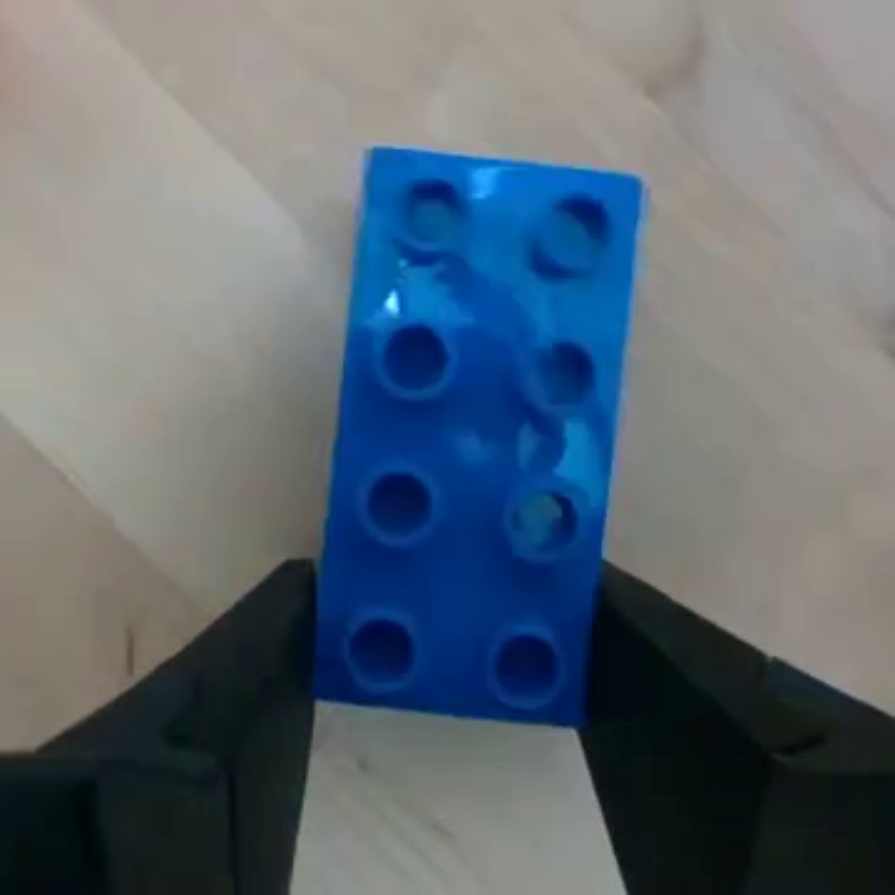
<question>Quick question, how long is the blue block?</question>
<answer>Around 61 mm long.</answer>
<question>Determine whether the blue block is narrower than 70 mm. Answer yes or no.</question>
<answer>Yes.</answer>
